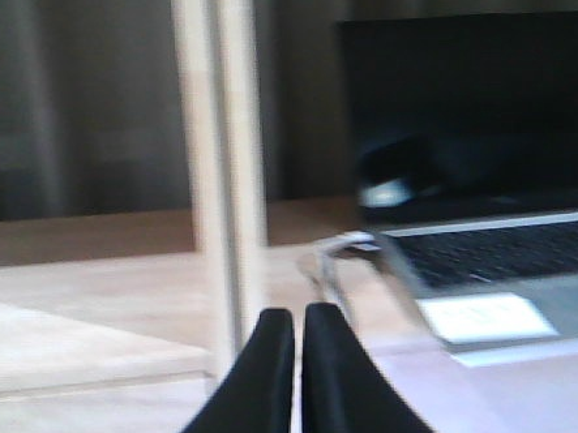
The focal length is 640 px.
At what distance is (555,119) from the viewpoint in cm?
68.2

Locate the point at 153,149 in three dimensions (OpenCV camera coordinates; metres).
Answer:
(-0.167, -0.083, 0.793)

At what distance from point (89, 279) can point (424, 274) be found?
0.969 ft

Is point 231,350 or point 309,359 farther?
point 231,350

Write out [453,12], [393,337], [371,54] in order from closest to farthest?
[393,337]
[371,54]
[453,12]

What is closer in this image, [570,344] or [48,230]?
[570,344]

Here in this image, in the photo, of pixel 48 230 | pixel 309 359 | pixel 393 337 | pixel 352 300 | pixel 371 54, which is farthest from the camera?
pixel 48 230

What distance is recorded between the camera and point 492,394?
0.525 meters

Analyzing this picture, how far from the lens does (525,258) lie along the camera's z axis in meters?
0.563

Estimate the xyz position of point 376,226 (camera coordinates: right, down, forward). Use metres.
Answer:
(0.086, 0.010, 0.636)

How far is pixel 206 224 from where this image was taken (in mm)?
438

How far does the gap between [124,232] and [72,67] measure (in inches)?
8.32

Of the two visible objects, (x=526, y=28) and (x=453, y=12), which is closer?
(x=526, y=28)

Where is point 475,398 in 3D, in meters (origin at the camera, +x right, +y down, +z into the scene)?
(0.149, 0.145, 0.523)

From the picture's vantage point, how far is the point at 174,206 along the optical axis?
81.8cm

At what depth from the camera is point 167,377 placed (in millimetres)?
476

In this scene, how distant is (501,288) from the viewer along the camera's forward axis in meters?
0.518

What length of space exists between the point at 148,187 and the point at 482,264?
43.1 centimetres

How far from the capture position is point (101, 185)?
801mm

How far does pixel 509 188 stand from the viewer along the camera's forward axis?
0.667 metres

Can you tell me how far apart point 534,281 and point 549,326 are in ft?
0.222

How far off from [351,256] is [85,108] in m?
0.380

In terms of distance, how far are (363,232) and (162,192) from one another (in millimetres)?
301
